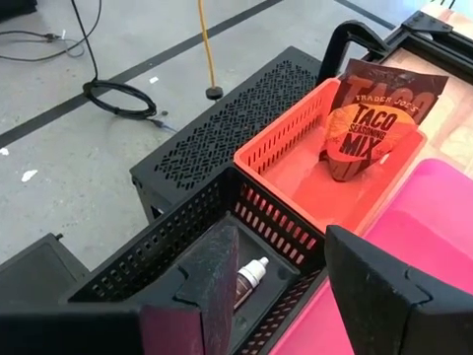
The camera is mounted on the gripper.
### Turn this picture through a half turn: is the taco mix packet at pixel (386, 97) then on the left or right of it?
left

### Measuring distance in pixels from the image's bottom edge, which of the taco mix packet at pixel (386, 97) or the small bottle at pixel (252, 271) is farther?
the taco mix packet

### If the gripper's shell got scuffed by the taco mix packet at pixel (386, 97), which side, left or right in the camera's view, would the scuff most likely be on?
right

